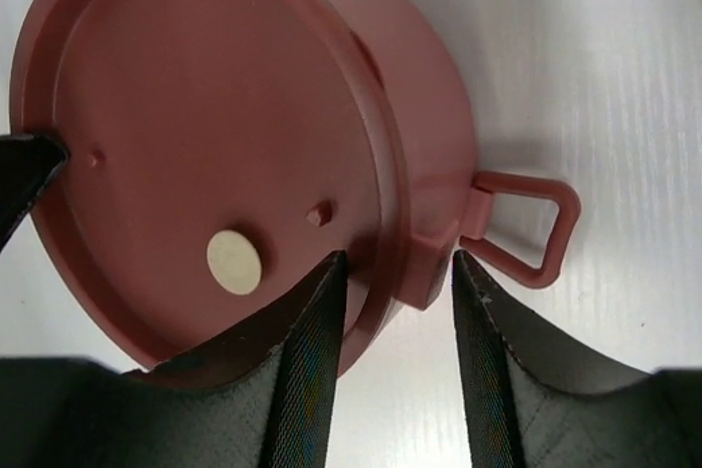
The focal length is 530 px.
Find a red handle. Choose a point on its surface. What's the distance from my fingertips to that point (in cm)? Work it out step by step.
Where the fingertips would meet: at (397, 259), depth ≈ 14.9 cm
Red handle: at (489, 184), depth ≈ 17.6 cm
Ahead = object depth - fingertip depth = 17.6 - 14.9 = 2.7 cm
Right of the fingertips ≈ 3.0 cm
Down from the fingertips ≈ -2.1 cm
Total distance = sqrt(ahead^2 + right^2 + down^2) = sqrt(2.7^2 + 3.0^2 + (-2.1)^2) = 4.5 cm
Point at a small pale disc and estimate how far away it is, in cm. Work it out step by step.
Pixel: (232, 256)
Edges: (211, 240), (256, 285)
Size in pixels = sqrt((256 - 211)^2 + (285 - 240)^2) = 64 px
True size ≈ 2.0 cm
Distance = focal length * true size / size in pixels = 530 * 2.0 / 64 = 16.6 cm
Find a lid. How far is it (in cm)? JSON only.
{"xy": [214, 101], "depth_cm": 15.2}
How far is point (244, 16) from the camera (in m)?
0.138
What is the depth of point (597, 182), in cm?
17.5
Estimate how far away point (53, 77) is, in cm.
17.3
